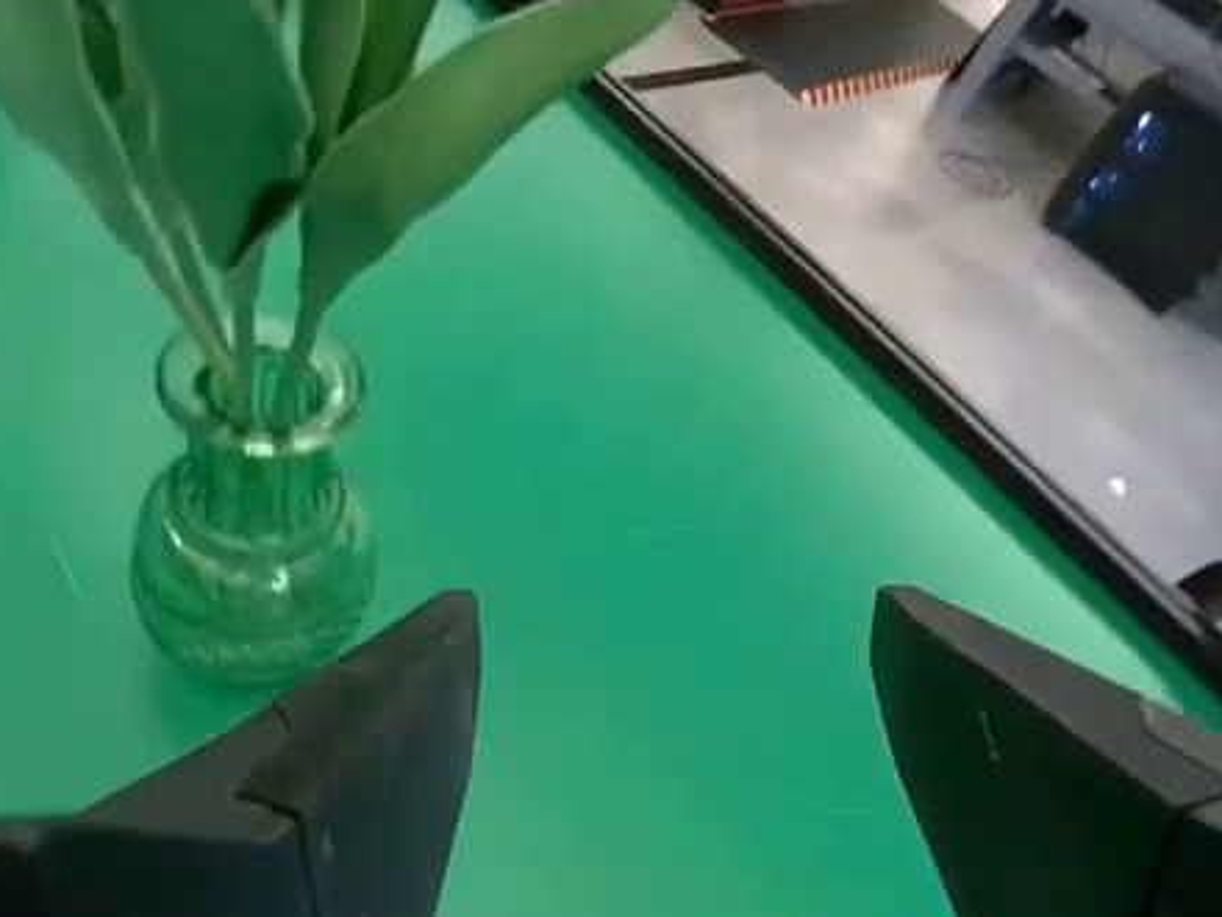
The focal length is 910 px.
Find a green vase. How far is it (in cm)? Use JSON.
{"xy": [251, 557], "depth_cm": 25.2}
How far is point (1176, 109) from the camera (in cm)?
236.9
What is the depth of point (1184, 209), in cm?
243.0
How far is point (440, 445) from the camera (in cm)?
40.6
